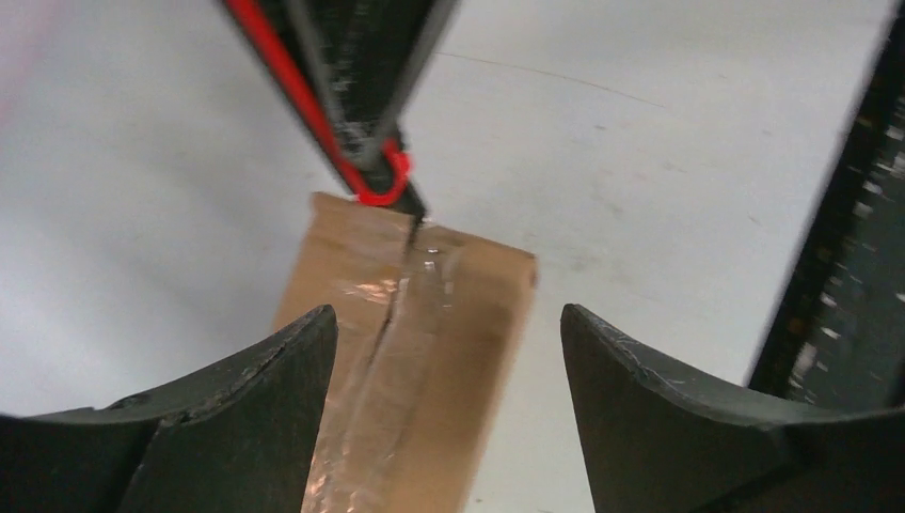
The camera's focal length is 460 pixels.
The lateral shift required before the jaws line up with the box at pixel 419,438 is 12 mm left.
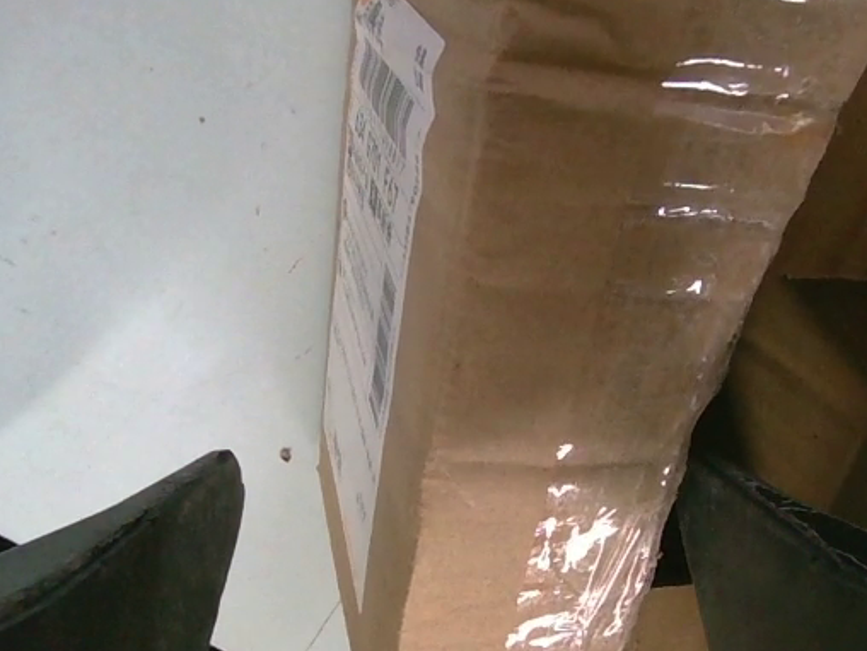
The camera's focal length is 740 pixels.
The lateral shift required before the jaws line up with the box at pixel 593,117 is 18 mm right.
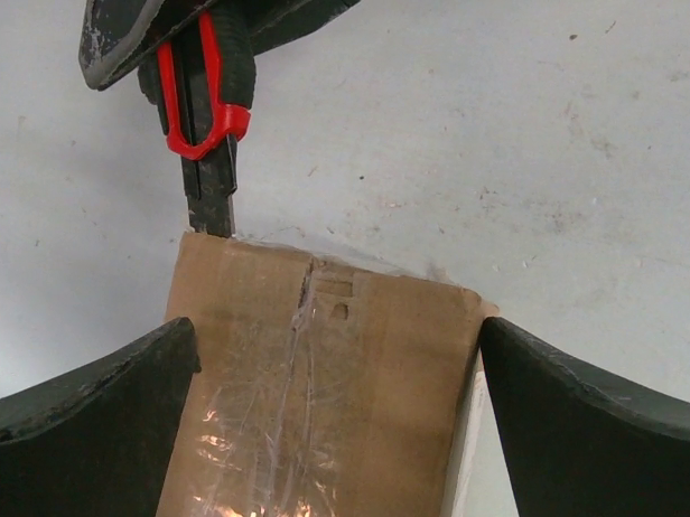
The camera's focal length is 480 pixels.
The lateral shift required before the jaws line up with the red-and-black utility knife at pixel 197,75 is 46 mm left.
